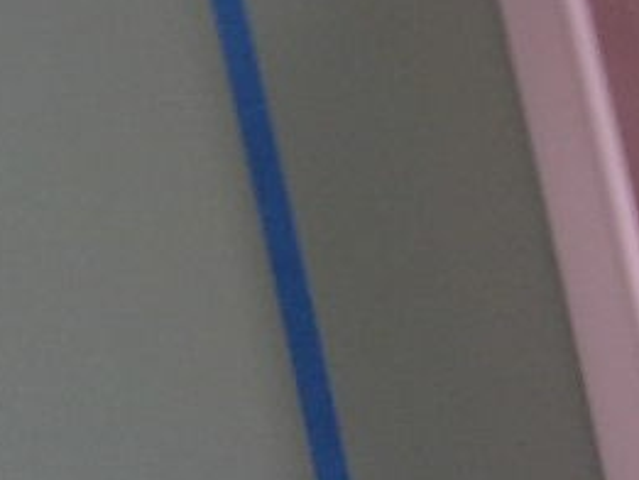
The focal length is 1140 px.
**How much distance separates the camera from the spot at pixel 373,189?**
34.2 cm

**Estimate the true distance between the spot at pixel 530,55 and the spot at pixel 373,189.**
6.4 cm

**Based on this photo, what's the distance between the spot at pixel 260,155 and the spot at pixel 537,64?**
8.9 cm

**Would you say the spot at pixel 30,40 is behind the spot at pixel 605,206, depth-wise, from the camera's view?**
yes

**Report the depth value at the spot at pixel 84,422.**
34.3 cm

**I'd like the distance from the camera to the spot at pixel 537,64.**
29.9 cm

